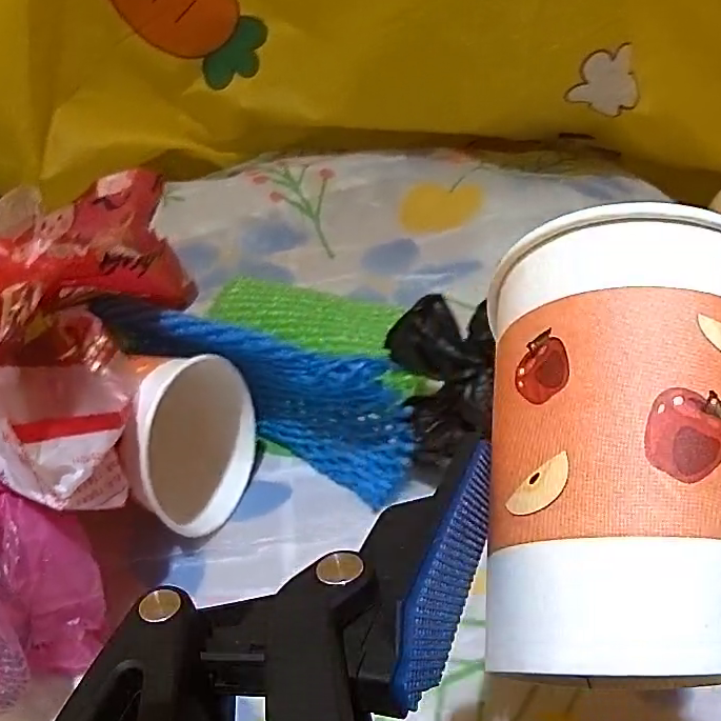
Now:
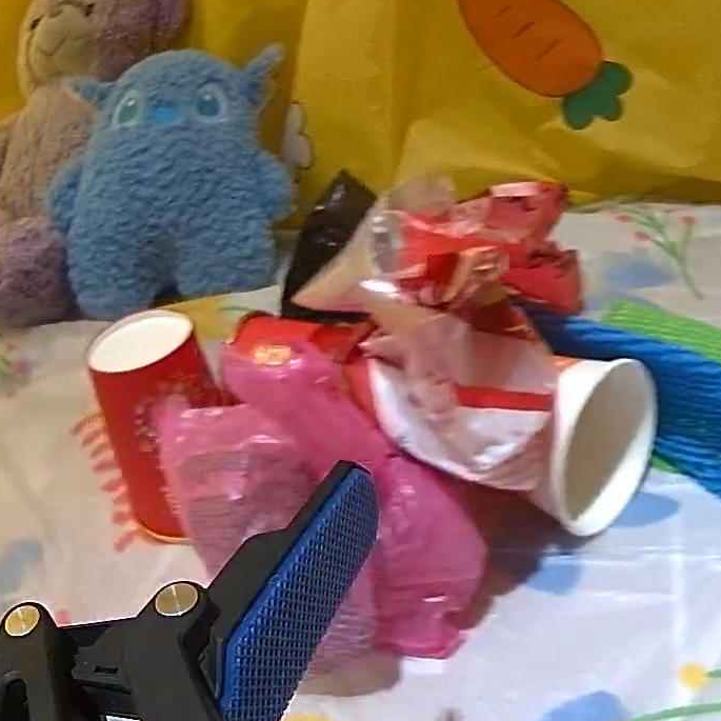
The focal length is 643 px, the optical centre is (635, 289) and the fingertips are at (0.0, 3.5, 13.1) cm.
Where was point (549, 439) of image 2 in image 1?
[132, 453]
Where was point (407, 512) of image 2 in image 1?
[16, 547]
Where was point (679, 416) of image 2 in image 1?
[280, 399]
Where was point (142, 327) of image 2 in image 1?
out of view
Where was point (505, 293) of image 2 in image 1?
[49, 322]
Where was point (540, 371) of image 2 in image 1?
[107, 389]
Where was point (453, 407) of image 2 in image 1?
[22, 444]
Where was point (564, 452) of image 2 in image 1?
[146, 464]
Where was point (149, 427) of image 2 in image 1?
out of view
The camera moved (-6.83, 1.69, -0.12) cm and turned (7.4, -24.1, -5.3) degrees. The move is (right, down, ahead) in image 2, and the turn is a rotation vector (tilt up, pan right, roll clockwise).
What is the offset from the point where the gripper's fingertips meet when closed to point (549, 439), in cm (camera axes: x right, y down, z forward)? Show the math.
Match in image 1: (132, 453)
Lens distortion: too large to triangulate
Estimated depth ≈ 21.0 cm
Right of the camera = (x - centre x) · depth / focal length = (549 - 635) · 21.0 / 643 = -2.8 cm
Down from the camera = (y - centre y) · depth / focal length = (439 - 289) · 21.0 / 643 = 4.9 cm
From the fingertips = (right, down, depth) - fingertips = (-2.8, 4.9, 21.0) - (0.0, 3.5, 13.1) = (-2.8, 1.4, 7.9) cm
Would the fingertips close on that exact spot? no
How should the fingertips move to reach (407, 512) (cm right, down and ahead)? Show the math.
Match in image 1: (16, 547)
Lens distortion: too large to triangulate
Estimated depth ≈ 17.2 cm
Right of the camera ≈ -6.7 cm
Down from the camera ≈ 6.5 cm
From the fingertips = (right, down, depth) - fingertips = (-6.7, 6.5, 17.2) - (0.0, 3.5, 13.1) = (-6.7, 3.0, 4.1) cm
Would the fingertips close on that exact spot? no
